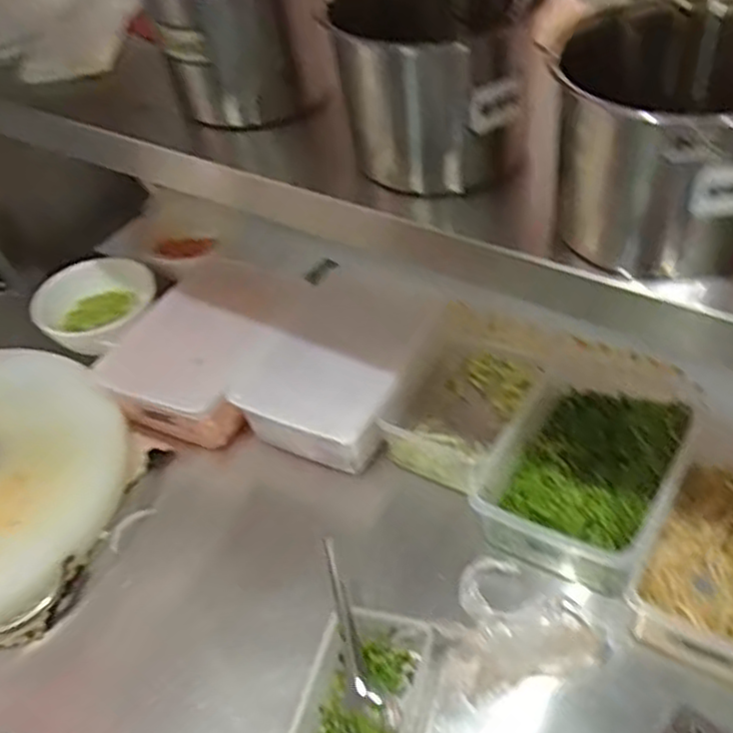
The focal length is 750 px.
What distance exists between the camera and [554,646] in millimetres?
580

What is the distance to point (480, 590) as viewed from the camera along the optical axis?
2.179 ft

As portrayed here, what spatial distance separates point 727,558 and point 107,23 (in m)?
0.764

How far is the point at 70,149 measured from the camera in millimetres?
892

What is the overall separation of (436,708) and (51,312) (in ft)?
2.172

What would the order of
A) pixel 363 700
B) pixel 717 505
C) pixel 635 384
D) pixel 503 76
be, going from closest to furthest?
1. pixel 503 76
2. pixel 363 700
3. pixel 717 505
4. pixel 635 384

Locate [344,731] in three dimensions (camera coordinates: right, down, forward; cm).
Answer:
(-1.8, 28.6, 56.4)

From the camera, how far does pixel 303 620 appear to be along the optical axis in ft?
2.118

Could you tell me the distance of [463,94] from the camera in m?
0.521

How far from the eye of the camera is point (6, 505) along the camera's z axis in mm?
747

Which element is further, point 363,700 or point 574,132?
point 363,700

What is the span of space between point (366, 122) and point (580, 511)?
1.271 feet

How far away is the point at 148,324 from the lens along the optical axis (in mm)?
850

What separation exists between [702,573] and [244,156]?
562 millimetres

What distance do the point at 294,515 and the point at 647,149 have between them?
602 mm

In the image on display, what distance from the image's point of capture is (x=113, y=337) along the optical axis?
869 mm

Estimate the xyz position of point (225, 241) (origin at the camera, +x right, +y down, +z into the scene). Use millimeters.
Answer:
(-187, -165, 1053)

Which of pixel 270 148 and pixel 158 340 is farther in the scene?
pixel 158 340

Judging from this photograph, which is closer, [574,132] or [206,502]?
[574,132]

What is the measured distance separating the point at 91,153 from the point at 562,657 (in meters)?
0.747

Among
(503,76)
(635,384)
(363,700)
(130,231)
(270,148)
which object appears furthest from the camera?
(130,231)

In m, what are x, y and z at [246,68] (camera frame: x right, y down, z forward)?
(-0.094, -0.237, 0.641)

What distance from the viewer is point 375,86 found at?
1.776 feet
